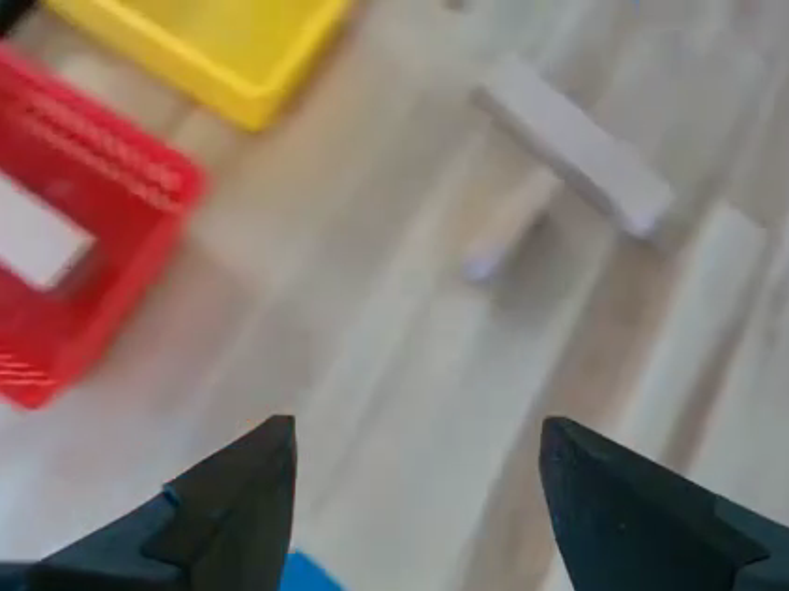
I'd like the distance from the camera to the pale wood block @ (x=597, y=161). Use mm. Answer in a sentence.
Relative to the camera, the pale wood block @ (x=597, y=161) sits at a depth of 324 millimeters.
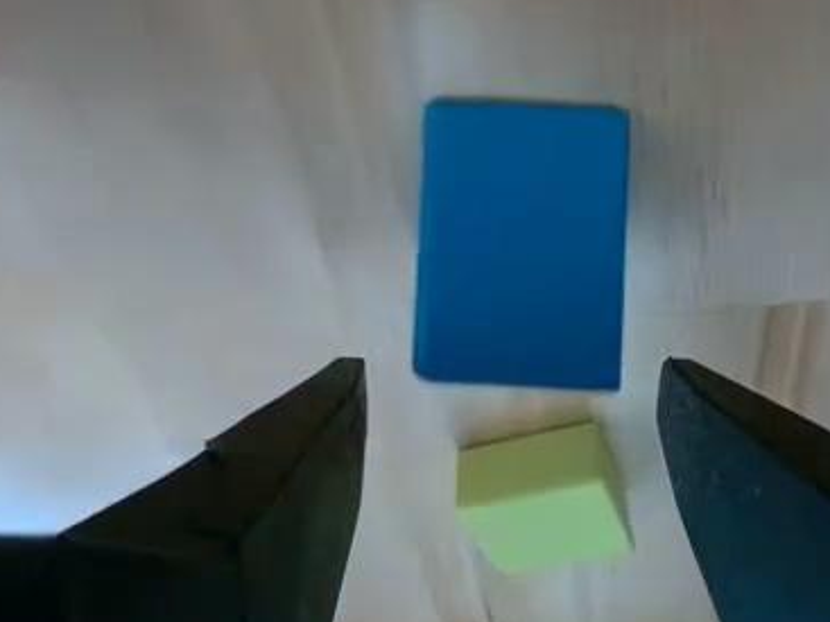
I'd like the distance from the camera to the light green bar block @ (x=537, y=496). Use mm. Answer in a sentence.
Relative to the camera, the light green bar block @ (x=537, y=496) sits at a depth of 146 millimeters.
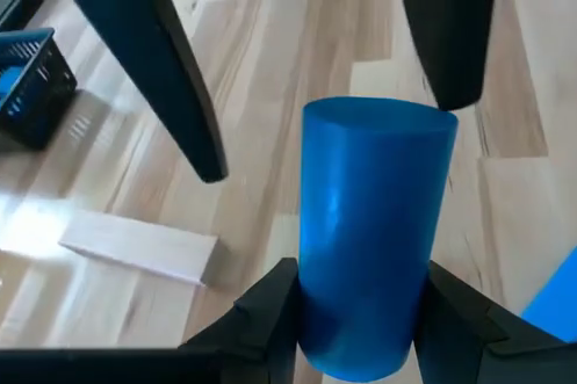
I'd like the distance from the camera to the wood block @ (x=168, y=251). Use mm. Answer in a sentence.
Relative to the camera, the wood block @ (x=168, y=251) sits at a depth of 244 millimeters.
